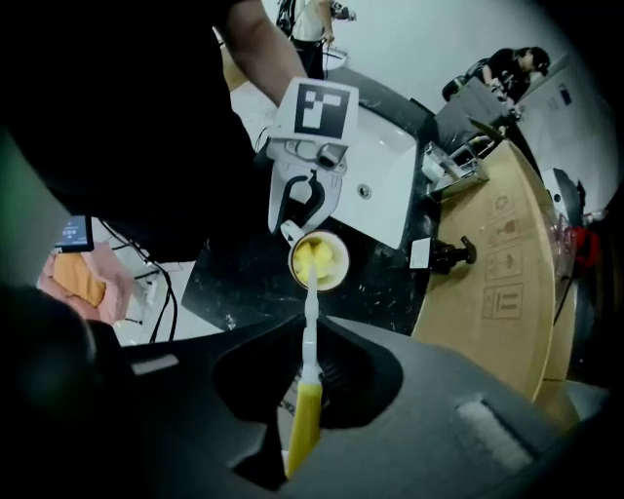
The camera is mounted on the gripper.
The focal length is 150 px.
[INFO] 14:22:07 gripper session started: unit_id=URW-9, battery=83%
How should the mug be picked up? Grip it by its handle and keep it level so that nothing inside falls out.
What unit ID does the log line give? URW-9
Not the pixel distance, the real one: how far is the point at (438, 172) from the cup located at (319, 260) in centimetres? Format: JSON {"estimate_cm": 46}
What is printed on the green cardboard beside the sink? The cardboard is brown; it has packaging symbols.
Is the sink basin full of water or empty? The sink basin looks empty.
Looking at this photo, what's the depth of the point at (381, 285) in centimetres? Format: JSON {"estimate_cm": 29}
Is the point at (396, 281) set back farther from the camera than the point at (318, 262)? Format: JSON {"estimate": true}
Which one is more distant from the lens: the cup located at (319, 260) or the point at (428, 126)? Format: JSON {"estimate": "point at (428, 126)"}
